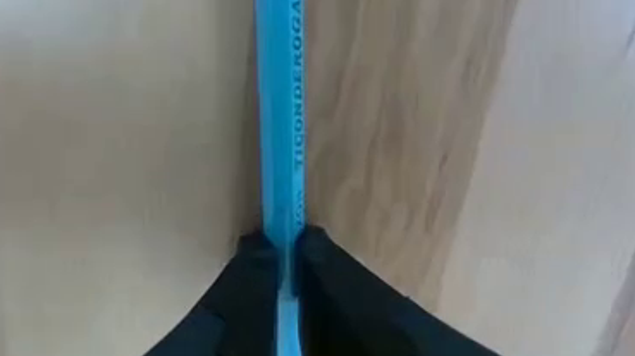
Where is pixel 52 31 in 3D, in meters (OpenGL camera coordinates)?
(-0.037, 0.021, -0.073)

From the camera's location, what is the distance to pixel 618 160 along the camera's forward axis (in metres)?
0.106

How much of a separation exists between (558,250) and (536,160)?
0.063 feet

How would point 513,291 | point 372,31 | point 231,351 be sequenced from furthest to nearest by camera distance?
point 513,291 → point 372,31 → point 231,351

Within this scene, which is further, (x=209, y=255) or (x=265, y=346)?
(x=209, y=255)

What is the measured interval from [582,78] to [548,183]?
0.061 ft

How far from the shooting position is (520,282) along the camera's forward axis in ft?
0.363

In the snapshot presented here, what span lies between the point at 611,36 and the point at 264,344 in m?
0.075

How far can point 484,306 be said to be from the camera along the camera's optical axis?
0.111 meters

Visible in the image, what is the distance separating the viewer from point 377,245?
3.93 inches

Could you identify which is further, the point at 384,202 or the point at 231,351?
the point at 384,202

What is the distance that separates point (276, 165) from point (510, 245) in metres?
0.047

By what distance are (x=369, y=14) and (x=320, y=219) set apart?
3.4cm

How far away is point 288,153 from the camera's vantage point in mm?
87

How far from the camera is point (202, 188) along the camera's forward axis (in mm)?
88

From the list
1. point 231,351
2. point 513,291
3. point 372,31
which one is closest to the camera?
point 231,351

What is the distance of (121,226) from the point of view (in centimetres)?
8.6

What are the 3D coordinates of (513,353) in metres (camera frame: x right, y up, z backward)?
(0.038, -0.034, -0.117)

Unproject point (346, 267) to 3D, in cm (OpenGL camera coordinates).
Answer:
(0.4, -1.4, -9.0)

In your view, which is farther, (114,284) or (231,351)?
(114,284)

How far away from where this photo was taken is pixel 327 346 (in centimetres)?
8.0

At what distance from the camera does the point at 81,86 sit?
0.077m

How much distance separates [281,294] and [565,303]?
5.7 centimetres
